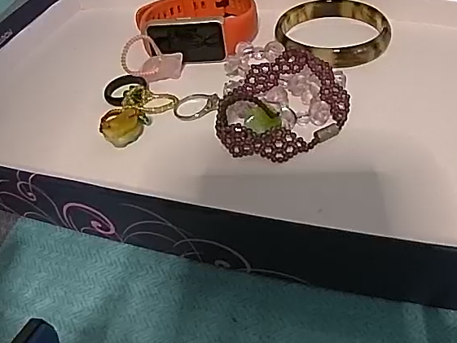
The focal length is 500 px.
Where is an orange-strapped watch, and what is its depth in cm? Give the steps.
Location: (200, 25)
Opposite edges: (140, 31), (257, 19)
Span in the image = sqrt((257 - 140)**2 + (31 - 19)**2) = 118 px
Physical span ~ 6.1 cm
Distance from the camera = focal length * physical span / span in the image = 500 * 6.1 / 118 = 25.8 cm
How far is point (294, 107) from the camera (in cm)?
21.1
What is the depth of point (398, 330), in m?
0.142
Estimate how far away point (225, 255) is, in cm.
15.8
